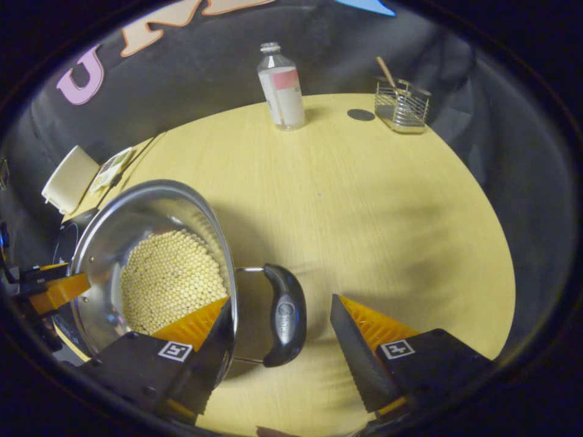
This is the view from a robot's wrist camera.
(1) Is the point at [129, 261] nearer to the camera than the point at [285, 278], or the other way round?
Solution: The point at [285, 278].
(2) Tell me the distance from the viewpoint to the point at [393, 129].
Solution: 0.288 metres.
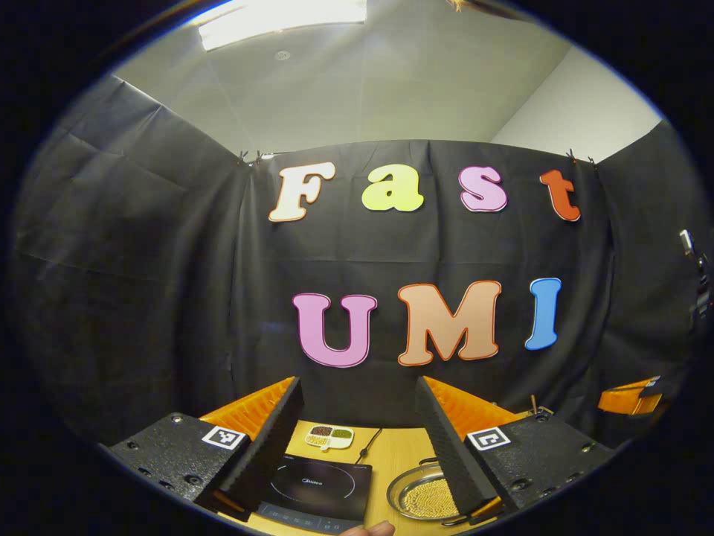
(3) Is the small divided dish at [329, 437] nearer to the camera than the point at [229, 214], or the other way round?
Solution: The small divided dish at [329, 437].
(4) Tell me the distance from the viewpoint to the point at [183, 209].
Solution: 0.675 metres.
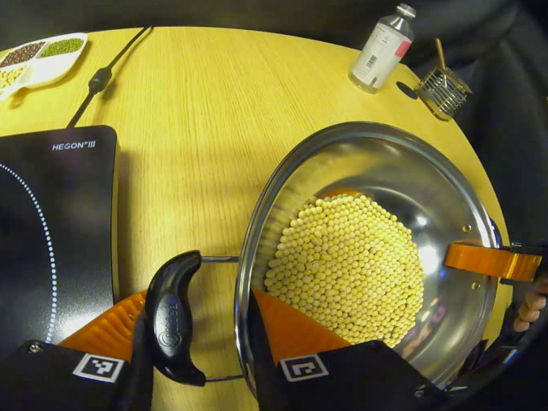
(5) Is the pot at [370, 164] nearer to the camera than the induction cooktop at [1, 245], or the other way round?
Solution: The induction cooktop.
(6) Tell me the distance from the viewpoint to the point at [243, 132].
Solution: 0.248 metres.
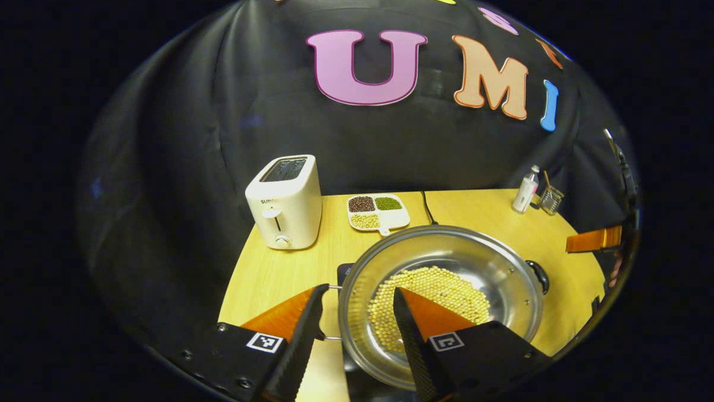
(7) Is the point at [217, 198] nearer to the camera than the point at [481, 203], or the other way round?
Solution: The point at [217, 198].
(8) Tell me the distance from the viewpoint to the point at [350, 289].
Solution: 0.183 metres.
